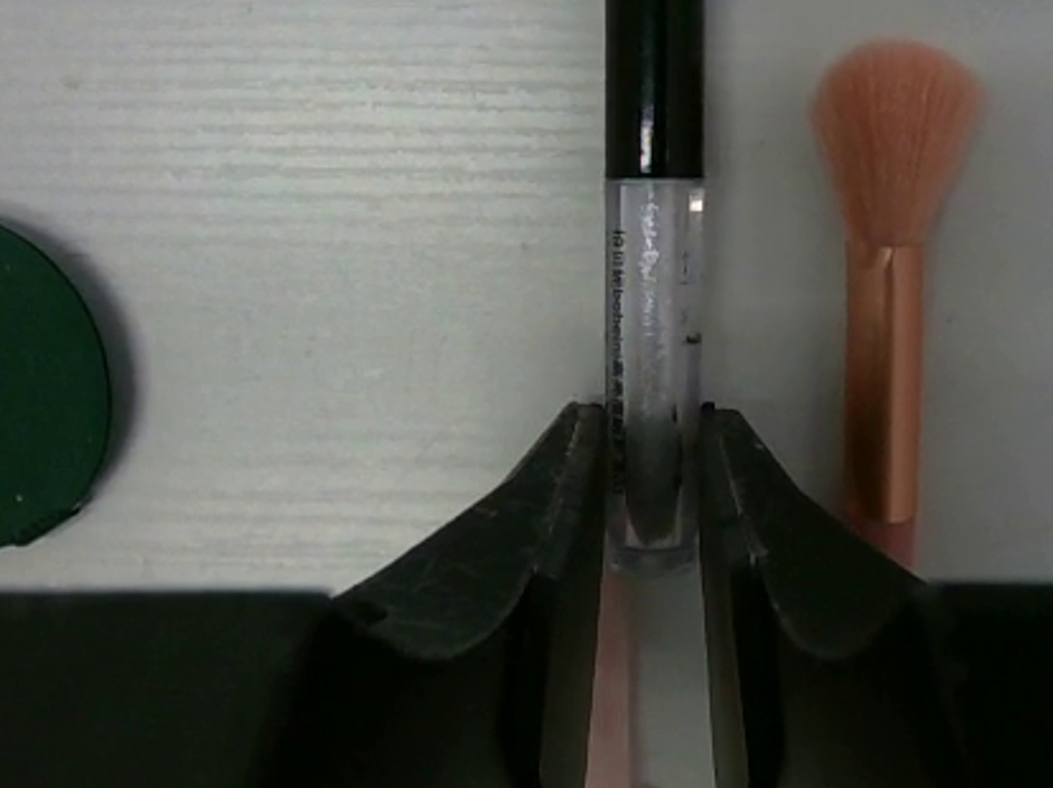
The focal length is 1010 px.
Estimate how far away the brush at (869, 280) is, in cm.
14.5
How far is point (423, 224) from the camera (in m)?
0.15
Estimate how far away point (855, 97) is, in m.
0.14
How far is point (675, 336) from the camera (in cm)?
14.0
